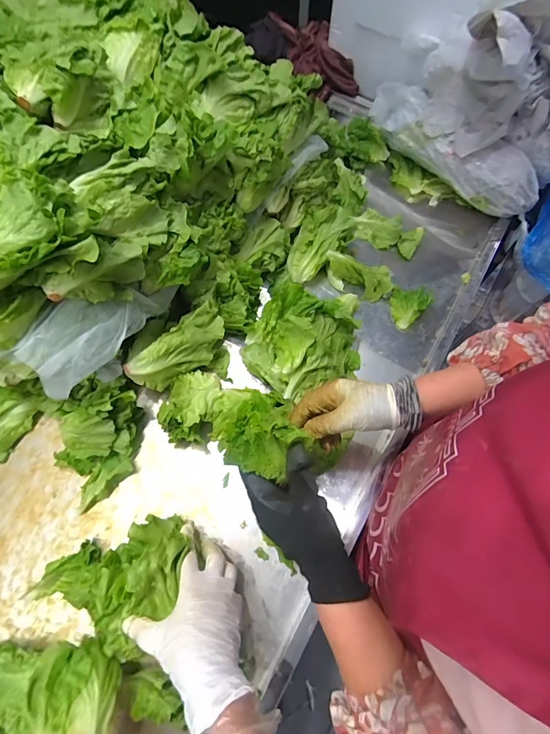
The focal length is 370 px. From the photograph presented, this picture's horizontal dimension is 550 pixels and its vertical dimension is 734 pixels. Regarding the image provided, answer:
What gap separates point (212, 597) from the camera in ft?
1.270

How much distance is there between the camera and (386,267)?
0.615 meters

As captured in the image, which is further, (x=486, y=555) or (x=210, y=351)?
(x=210, y=351)

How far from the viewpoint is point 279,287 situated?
24.35 inches

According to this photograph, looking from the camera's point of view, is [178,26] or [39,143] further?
[178,26]

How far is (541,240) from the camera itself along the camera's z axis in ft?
2.025

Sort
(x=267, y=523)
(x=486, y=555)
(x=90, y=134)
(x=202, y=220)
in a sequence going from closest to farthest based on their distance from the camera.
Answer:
(x=486, y=555) → (x=267, y=523) → (x=90, y=134) → (x=202, y=220)

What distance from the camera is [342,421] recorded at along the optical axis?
1.273ft

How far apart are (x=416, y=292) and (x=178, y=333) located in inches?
15.29

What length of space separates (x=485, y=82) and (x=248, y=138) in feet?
1.249

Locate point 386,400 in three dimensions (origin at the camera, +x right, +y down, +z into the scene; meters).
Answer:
(0.118, 0.035, 0.384)

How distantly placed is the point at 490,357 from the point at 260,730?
0.389 metres

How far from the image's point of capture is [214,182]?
1.632 feet

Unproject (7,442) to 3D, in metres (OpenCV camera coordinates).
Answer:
(-0.347, 0.099, 0.512)

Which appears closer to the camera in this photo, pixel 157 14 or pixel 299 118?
pixel 157 14

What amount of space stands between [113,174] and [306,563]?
1.453 ft

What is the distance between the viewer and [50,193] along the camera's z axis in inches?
13.92

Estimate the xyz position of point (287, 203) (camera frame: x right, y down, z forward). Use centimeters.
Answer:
(2.4, -26.7, 60.3)

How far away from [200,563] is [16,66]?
56.8cm

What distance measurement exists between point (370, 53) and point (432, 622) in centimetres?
89.7

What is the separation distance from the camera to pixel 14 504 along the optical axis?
49.3 centimetres

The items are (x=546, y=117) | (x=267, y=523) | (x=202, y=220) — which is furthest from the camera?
(x=546, y=117)

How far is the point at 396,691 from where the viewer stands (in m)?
0.294
